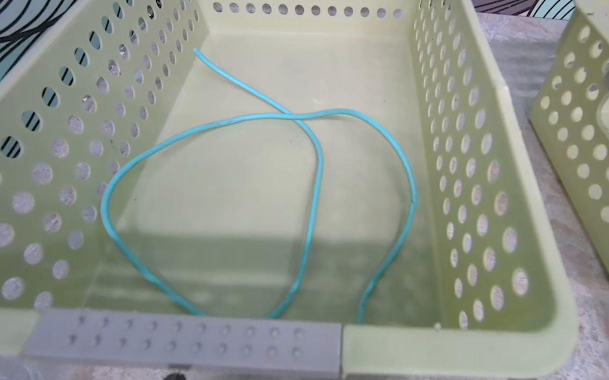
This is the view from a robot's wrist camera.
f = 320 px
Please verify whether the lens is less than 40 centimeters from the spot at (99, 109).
Yes
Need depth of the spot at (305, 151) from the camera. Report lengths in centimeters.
Depth: 22.2 centimeters.
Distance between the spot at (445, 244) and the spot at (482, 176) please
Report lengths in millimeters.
Roughly 45 millimeters.
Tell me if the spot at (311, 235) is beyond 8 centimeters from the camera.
Yes
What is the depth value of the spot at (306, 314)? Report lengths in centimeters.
Estimated at 16.0 centimeters.
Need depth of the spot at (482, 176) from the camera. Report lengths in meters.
About 0.125 meters from the camera.
